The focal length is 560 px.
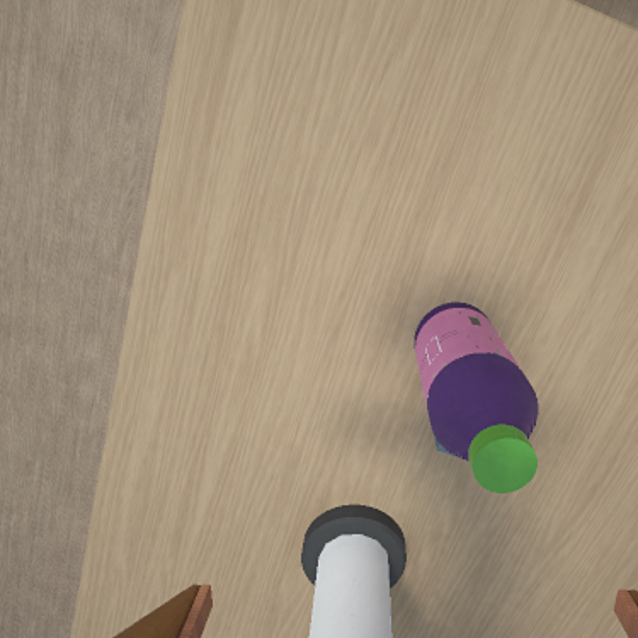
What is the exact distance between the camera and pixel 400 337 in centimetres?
41.4

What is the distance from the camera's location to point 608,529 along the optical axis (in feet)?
1.474

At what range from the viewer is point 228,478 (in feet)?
1.520

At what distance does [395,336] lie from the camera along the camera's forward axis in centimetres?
41.4

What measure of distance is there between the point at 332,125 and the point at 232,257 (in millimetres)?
111

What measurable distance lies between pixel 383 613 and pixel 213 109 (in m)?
0.357

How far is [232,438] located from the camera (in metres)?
0.451

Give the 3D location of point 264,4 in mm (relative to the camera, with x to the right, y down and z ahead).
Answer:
(-30, -184, 360)

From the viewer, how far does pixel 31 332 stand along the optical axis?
1.387m

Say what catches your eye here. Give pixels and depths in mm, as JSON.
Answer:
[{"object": "bottle", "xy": [477, 395], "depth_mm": 275}]

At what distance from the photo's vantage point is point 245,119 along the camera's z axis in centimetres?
38.0

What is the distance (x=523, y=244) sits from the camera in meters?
0.386

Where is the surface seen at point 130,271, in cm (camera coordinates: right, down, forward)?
(-41.6, -10.1, 132.2)

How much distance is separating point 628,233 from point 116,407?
400 millimetres
